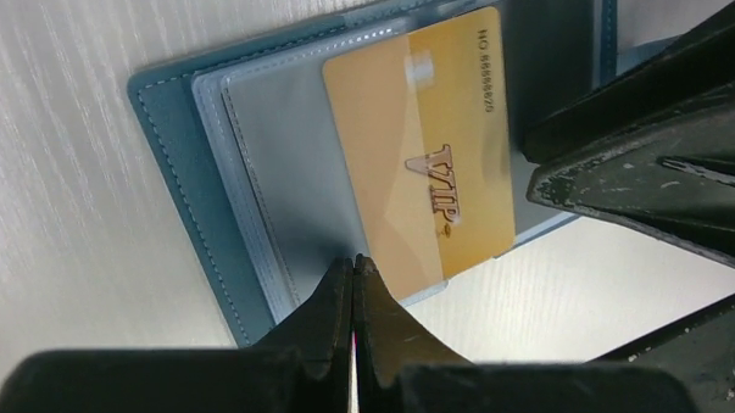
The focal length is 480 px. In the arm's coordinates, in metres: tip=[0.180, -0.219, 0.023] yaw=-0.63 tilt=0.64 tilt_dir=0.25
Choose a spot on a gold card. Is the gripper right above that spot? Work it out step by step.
Gold card: at (419, 109)
Going straight down, the gripper lands at: (337, 250)
Offset right in the image ≈ 0.024 m
Offset up in the image ≈ 0.047 m
Image right, in the arm's axes = (cos(yaw), sin(yaw)) = (cos(-0.63), sin(-0.63)) = (0.808, -0.589)
Image up, in the arm's axes = (-sin(yaw), cos(yaw)) = (0.589, 0.808)
Move = offset right × image right + offset up × image up = 0.024 × (0.808, -0.589) + 0.047 × (0.589, 0.808) = (0.047, 0.024) m
Goal = tip + move = (0.180, -0.219) + (0.047, 0.024) = (0.227, -0.195) m
Distance to move = √(0.047² + 0.024²) = 0.053 m
Lined up (within 0.02 m)? 0.053 ≥ 0.02, so no
